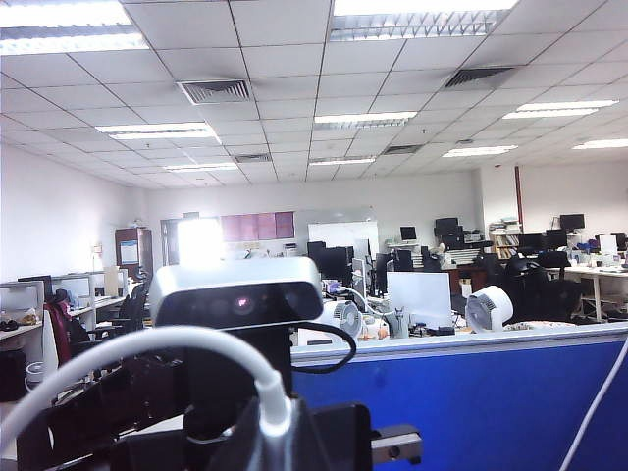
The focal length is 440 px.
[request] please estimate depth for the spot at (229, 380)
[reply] 213 millimetres.
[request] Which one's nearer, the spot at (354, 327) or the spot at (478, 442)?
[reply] The spot at (478, 442).
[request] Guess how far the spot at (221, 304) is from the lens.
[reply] 197 millimetres.
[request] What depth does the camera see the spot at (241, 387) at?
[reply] 213 millimetres.
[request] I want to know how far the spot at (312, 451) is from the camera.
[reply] 81 millimetres.
